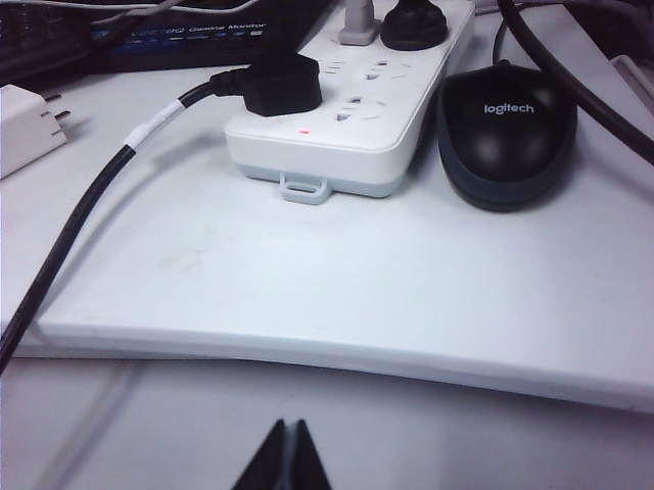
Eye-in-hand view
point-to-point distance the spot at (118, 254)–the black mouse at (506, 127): 174 mm
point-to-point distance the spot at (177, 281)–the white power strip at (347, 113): 108 mm
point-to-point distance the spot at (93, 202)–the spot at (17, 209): 48 mm
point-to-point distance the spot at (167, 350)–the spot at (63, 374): 67 mm
